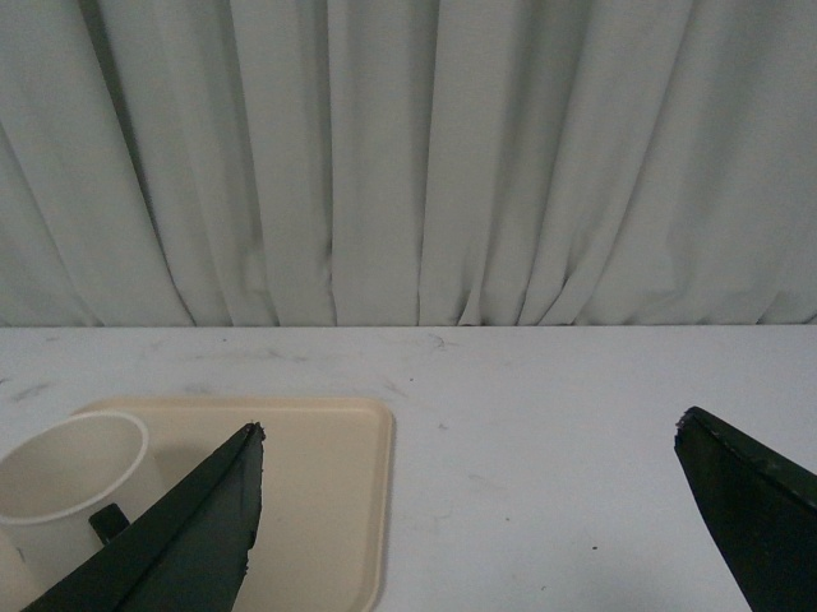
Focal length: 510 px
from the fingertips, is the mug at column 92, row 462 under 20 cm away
No
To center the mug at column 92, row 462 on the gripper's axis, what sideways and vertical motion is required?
24.9 cm to the left, then 22.0 cm down
